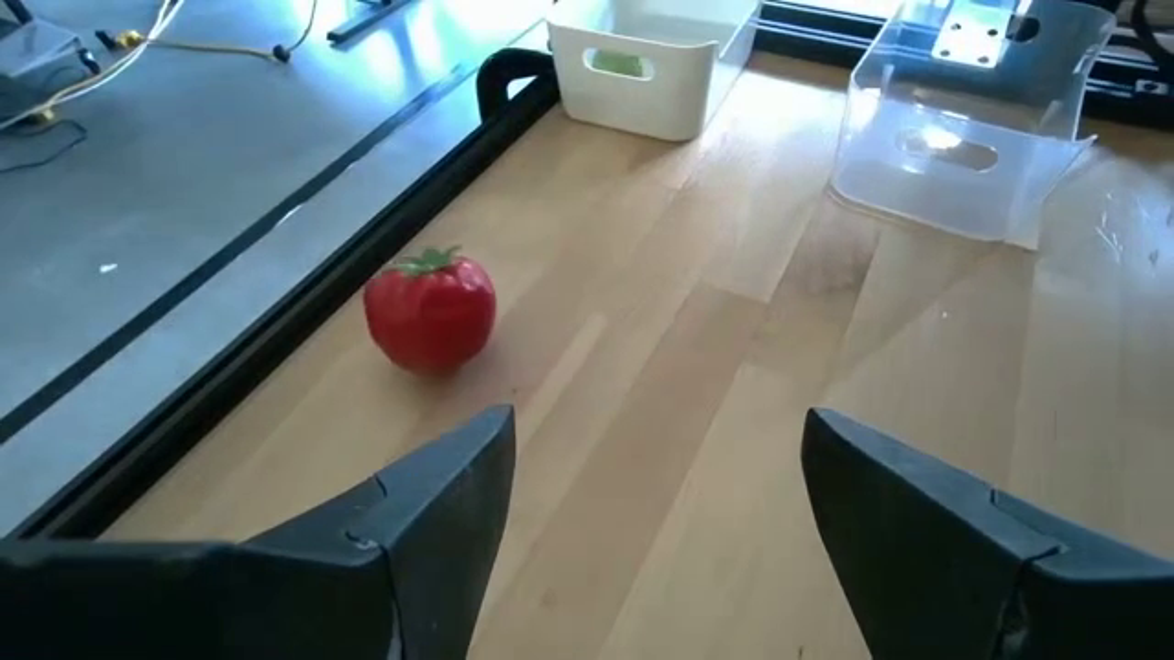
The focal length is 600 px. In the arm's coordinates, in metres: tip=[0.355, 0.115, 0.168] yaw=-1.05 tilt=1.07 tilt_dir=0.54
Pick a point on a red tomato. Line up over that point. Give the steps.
Red tomato: at (431, 314)
Spot straight below the gripper: below the picture
Error right in the picture ≈ -0.094 m
Error up in the picture ≈ 0.145 m
Picture right, in the arm's axes = (cos(yaw), sin(yaw)) = (cos(-1.05), sin(-1.05)) = (0.498, -0.867)
Picture up, in the arm's axes = (-sin(yaw), cos(yaw)) = (0.867, 0.498)
Move = error right × picture right + error up × picture up = -0.094 × (0.498, -0.867) + 0.145 × (0.867, 0.498) = (0.079, 0.154) m
Target = tip + move = (0.355, 0.115) + (0.079, 0.154) = (0.434, 0.269) m
Distance to move = √(0.079² + 0.154²) = 0.173 m
Lined up to begin with (within 0.02 m)? 0.173 ≥ 0.02, so no
